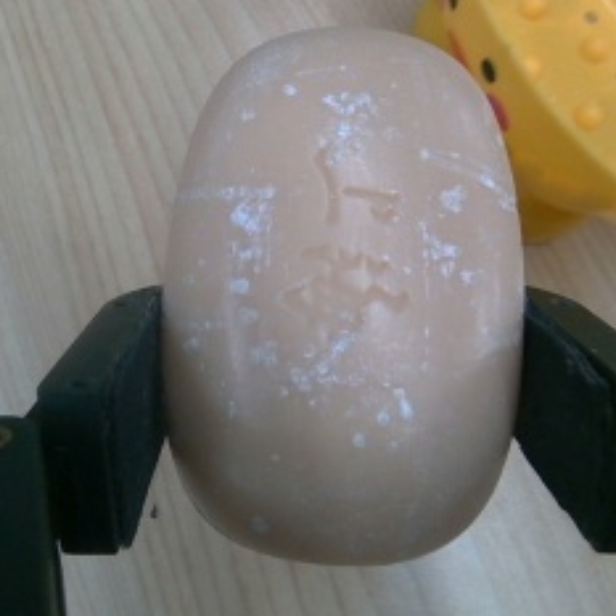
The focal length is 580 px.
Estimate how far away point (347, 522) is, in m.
0.075
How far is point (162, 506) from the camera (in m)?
0.151
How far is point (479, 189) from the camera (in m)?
0.077
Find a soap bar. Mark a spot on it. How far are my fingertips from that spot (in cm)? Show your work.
Where the fingertips would meet: pixel (334, 342), depth: about 11.2 cm
Soap bar: pixel (342, 278), depth: about 7.3 cm
Ahead = object depth - fingertip depth = 7.3 - 11.2 = -3.9 cm
Right of the fingertips: about -0.2 cm
Down from the fingertips: about -1.1 cm
Total distance = sqrt(ahead^2 + right^2 + down^2) = sqrt((-3.9)^2 + (-0.2)^2 + (-1.1)^2) = 4.1 cm
